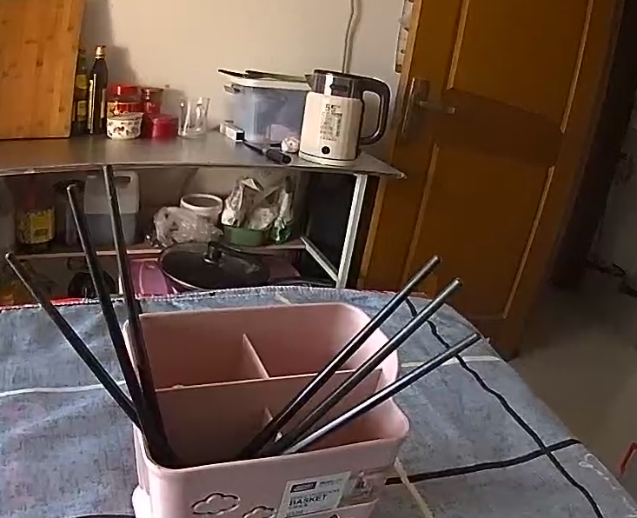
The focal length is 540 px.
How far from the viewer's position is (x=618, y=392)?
7.016 feet

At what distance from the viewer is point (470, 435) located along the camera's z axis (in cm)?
46.2

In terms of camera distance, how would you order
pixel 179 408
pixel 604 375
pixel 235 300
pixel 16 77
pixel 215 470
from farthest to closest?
pixel 604 375 → pixel 16 77 → pixel 235 300 → pixel 179 408 → pixel 215 470

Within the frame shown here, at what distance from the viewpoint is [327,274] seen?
1.61 meters

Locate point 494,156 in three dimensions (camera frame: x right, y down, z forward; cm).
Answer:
(56.3, -35.4, 165.2)

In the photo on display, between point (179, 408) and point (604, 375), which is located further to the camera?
point (604, 375)

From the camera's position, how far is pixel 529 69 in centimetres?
156.1

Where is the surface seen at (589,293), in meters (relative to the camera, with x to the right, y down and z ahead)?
(1.794, 0.119, 3.240)

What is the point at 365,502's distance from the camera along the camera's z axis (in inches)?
11.80

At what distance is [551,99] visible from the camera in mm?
1640

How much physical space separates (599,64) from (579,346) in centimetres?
143.0

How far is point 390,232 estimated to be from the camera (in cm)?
162.7

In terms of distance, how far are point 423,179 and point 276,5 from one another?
28.06 inches

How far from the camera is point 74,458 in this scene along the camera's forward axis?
345mm

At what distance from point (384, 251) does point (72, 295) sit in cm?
98.8

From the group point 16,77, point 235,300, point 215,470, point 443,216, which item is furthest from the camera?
point 443,216

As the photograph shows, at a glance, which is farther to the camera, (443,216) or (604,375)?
(604,375)

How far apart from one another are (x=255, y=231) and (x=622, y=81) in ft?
8.62

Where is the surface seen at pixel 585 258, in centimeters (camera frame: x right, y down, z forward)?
(176.0, -10.6, 326.0)

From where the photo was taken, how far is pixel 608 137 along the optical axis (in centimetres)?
297.7

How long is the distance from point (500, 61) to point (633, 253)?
2704 mm

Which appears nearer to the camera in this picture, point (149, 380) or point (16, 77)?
point (149, 380)

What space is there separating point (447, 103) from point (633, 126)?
241.0cm
